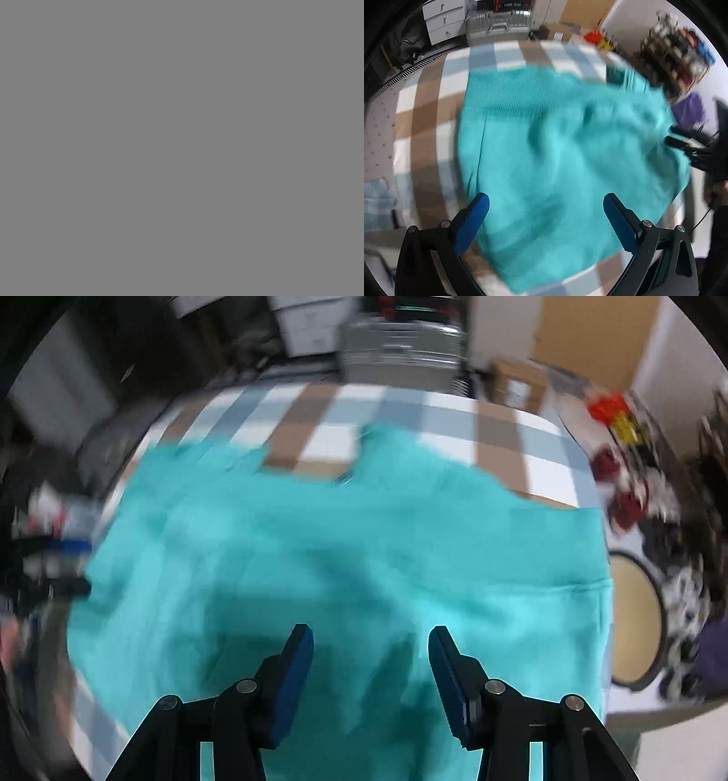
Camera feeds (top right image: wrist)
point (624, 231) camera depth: 6.9 cm
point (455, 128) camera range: 18.9 cm
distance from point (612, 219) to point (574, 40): 148.0 cm
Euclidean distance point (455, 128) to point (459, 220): 17.6 cm
